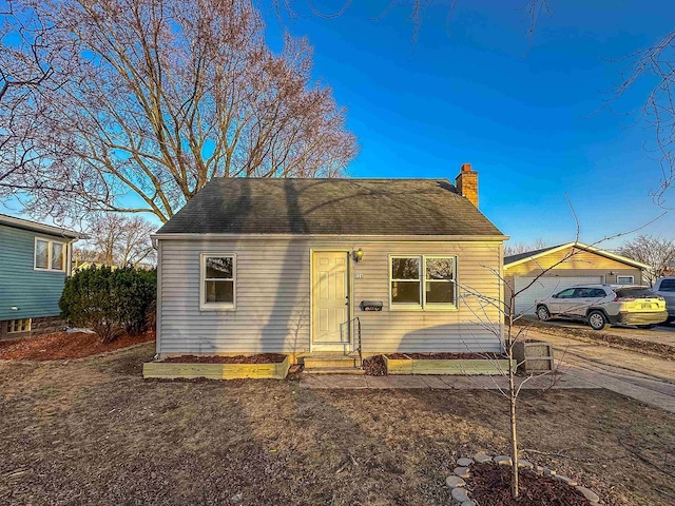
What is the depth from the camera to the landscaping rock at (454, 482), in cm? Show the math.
Edge pixels: (446, 485), (465, 482)
Physical size across the view ~ 17.2 cm
Apparent size = sqrt((465 - 446)**2 + (485 - 482)**2) = 19 px
Focal length ~ 340 px
Depth = focal length * physical size / apparent size = 340 * 17.2 / 19 = 307.8 cm
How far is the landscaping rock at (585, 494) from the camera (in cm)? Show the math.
Edge pixels: (576, 484), (597, 505)
Physical size across the view ~ 25.1 cm
Apparent size = sqrt((597 - 576)**2 + (505 - 484)**2) = 30 px
Depth = focal length * physical size / apparent size = 340 * 25.1 / 30 = 284.5 cm
